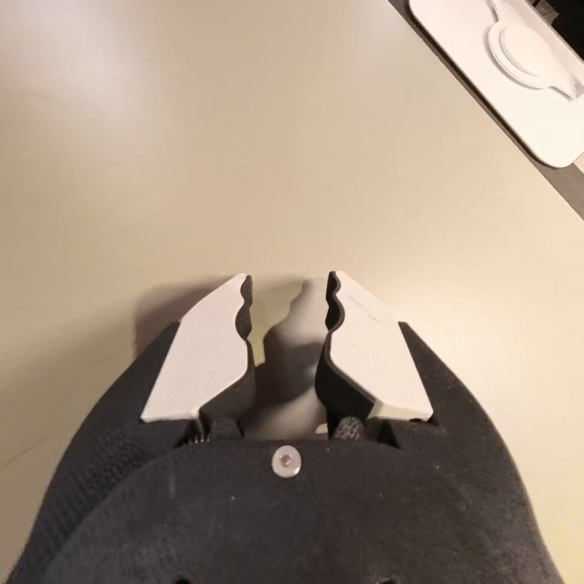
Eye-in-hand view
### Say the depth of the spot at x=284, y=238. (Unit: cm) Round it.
16 centimeters

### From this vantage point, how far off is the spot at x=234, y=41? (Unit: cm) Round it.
19 centimeters

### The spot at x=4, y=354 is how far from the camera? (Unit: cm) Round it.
12 centimeters

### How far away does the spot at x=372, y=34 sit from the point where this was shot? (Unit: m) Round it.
0.22 meters

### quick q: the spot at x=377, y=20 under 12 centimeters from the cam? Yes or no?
No

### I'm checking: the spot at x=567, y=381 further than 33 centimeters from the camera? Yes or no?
No

